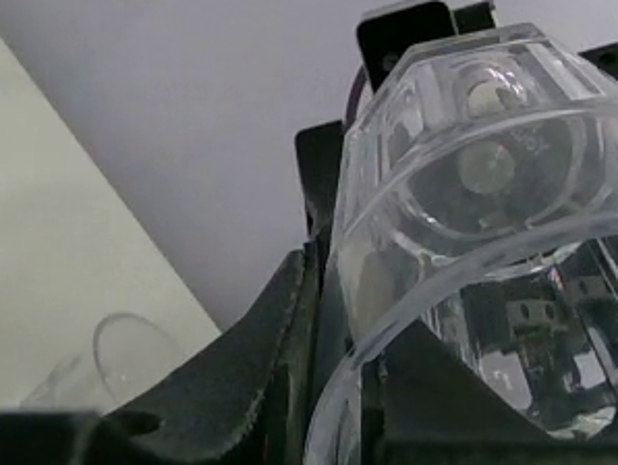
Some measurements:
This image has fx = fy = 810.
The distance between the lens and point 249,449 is 6cm.
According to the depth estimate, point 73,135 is 76cm from the camera.
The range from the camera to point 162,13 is 77cm.
